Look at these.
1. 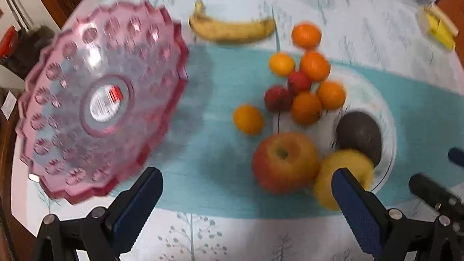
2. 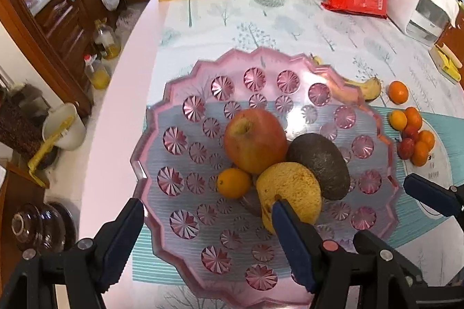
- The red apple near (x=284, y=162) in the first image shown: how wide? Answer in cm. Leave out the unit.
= 6.9
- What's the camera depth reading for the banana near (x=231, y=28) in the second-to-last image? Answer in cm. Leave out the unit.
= 27.2
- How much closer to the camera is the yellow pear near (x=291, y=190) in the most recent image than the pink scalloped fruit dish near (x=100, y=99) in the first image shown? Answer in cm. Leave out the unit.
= 8.7
